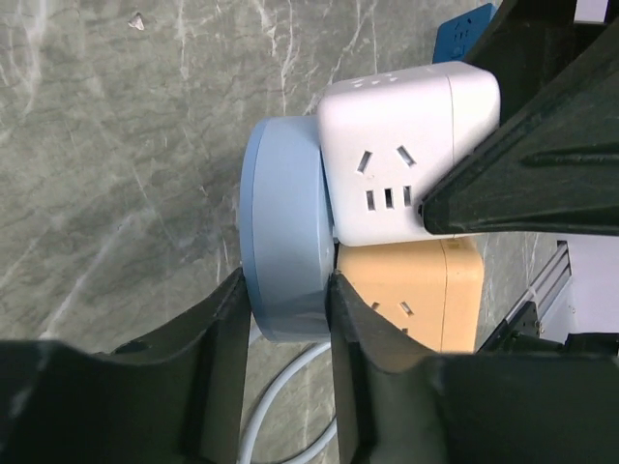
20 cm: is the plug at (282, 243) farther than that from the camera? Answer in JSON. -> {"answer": false}
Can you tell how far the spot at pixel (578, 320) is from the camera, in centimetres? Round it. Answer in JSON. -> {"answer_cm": 74}
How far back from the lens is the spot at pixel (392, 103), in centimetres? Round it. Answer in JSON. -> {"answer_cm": 12}
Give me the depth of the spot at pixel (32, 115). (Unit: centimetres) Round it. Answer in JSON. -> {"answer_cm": 19}
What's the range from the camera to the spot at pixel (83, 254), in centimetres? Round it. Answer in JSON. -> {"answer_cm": 20}
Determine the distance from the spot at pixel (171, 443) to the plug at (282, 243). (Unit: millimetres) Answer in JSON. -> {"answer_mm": 71}
